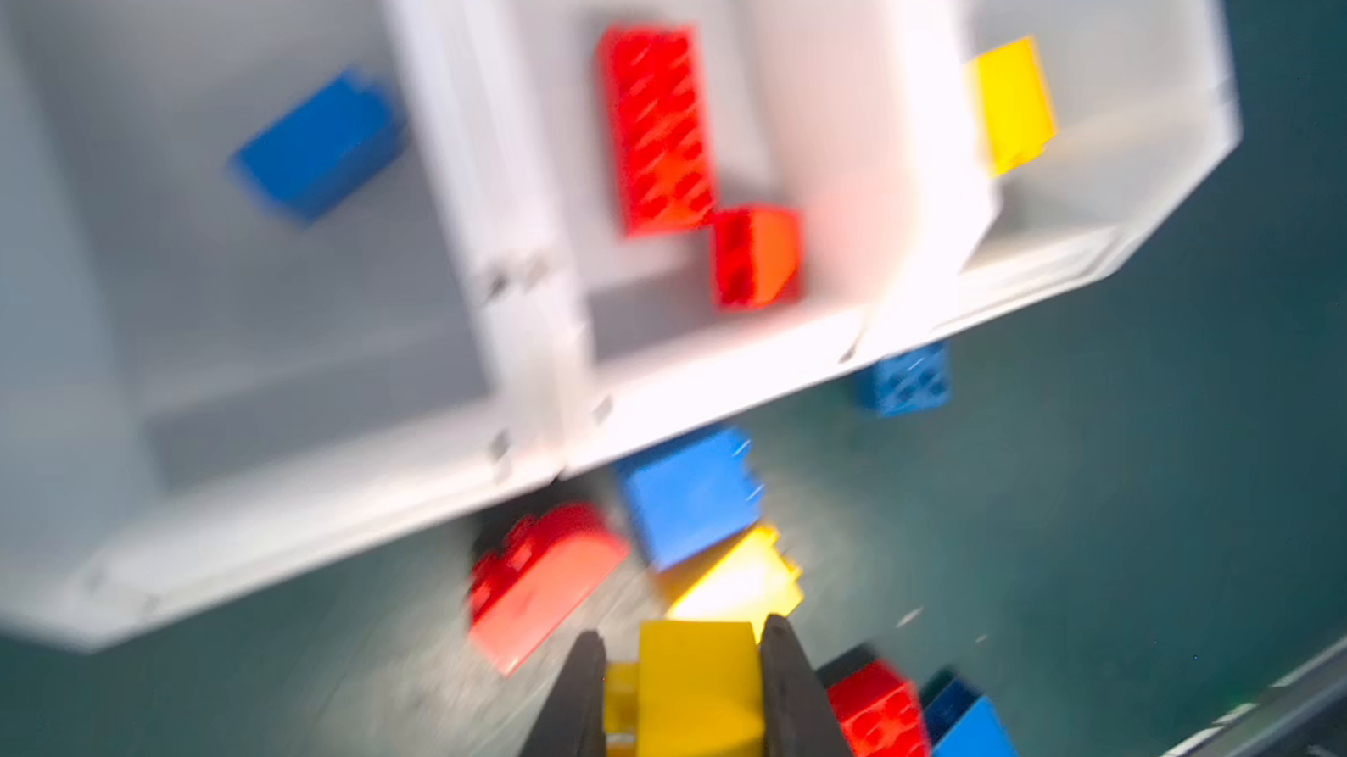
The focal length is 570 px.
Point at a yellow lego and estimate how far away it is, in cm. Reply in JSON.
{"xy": [693, 693], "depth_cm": 7.6}
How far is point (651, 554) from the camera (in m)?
0.187
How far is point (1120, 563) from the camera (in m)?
0.291
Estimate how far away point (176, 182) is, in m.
0.167
